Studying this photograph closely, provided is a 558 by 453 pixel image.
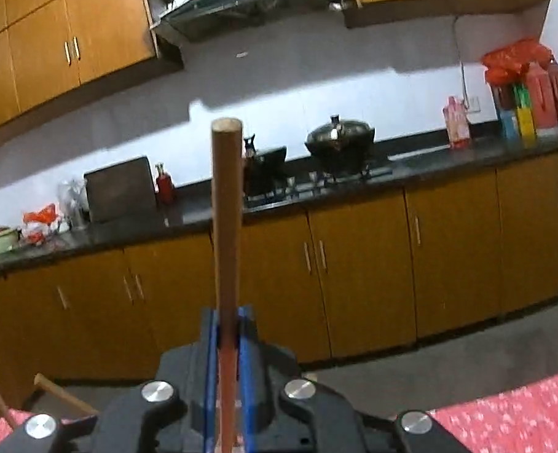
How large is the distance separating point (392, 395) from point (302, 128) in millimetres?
1309

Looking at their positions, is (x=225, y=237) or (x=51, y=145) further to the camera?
(x=51, y=145)

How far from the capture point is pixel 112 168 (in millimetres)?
1927

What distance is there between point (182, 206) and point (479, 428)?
5.317ft

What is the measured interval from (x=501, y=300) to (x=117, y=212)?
1992 mm

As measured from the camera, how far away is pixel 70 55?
147.0 centimetres

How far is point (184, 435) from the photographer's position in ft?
0.221

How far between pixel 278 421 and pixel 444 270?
152.3cm

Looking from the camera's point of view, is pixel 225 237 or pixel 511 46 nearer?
pixel 225 237

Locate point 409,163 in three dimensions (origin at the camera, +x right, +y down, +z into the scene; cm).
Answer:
(58.0, -27.4, 158.3)

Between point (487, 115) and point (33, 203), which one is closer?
point (487, 115)

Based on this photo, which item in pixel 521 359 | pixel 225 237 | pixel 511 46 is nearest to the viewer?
pixel 225 237

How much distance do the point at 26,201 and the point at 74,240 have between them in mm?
782

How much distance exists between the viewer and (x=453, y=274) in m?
1.436

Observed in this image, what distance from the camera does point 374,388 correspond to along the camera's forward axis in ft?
4.512

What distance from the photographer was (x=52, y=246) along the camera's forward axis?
1.609m

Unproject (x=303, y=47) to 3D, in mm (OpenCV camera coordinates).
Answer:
(146, -915, 1786)

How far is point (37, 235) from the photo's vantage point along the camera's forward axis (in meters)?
1.872

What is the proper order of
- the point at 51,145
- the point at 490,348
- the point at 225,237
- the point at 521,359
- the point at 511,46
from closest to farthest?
the point at 225,237 → the point at 521,359 → the point at 490,348 → the point at 511,46 → the point at 51,145

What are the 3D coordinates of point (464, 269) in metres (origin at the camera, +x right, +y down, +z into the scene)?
(0.773, 0.175, 1.428)

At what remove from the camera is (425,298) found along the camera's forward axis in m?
1.466

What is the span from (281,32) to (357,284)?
1293mm

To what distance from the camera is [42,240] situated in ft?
5.945
